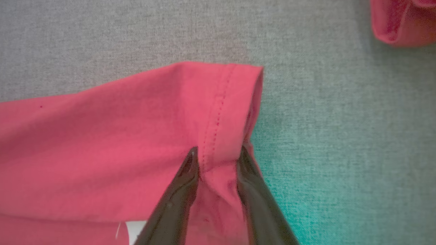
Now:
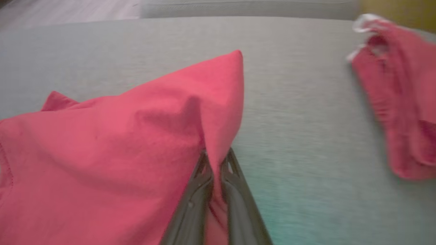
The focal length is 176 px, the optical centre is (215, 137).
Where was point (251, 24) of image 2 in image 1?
out of view
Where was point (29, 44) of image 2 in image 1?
out of view
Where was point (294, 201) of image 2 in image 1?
hidden
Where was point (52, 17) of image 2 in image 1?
out of view
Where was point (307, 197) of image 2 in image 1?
hidden
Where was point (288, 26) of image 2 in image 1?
out of view
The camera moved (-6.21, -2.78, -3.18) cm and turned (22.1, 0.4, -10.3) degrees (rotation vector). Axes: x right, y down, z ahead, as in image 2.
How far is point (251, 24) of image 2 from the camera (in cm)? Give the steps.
Same point in image 1: out of view, so can't triangulate
Depth by eye ≈ 25.4 cm
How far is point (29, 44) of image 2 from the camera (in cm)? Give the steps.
Same point in image 1: out of view, so can't triangulate
Depth by eye ≈ 28.5 cm
